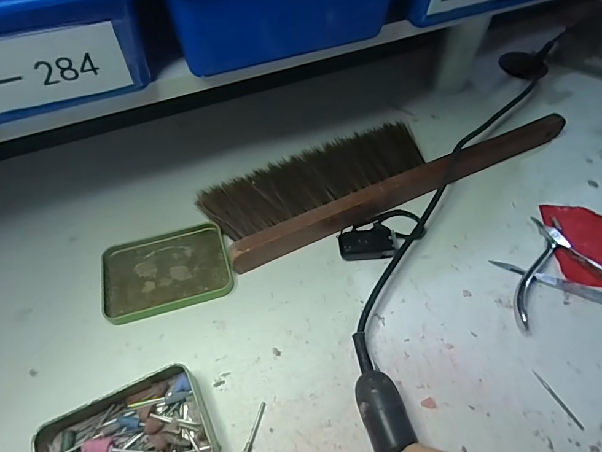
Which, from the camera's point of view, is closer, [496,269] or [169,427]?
[169,427]

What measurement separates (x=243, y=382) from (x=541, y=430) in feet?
0.650

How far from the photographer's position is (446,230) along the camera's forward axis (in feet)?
1.152

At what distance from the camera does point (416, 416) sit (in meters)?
0.261

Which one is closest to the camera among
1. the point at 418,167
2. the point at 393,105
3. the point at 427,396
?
the point at 427,396

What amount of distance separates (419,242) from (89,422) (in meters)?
0.278

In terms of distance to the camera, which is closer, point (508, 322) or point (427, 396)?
point (427, 396)

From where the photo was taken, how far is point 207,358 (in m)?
0.285

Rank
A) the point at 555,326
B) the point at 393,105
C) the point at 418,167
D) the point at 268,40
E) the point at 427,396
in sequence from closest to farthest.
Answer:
the point at 268,40 → the point at 427,396 → the point at 555,326 → the point at 418,167 → the point at 393,105

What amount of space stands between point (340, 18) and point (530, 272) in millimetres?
241

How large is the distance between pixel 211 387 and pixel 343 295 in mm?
118

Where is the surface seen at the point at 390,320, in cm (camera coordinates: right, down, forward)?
(6.8, 7.2, 30.1)

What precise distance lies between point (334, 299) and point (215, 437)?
12.6cm

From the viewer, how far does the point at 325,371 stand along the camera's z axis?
0.279 metres

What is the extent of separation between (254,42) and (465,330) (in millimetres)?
249

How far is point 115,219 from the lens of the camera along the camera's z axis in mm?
431

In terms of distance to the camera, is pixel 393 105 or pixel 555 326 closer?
pixel 555 326

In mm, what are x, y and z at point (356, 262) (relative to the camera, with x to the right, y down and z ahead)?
(46, 31, 331)

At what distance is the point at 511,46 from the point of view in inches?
20.38

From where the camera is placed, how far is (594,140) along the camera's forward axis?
1.386 ft

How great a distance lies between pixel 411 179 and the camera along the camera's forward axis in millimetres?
351

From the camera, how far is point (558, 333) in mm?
295

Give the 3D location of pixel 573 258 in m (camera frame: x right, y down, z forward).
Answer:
(0.227, 0.027, 0.330)
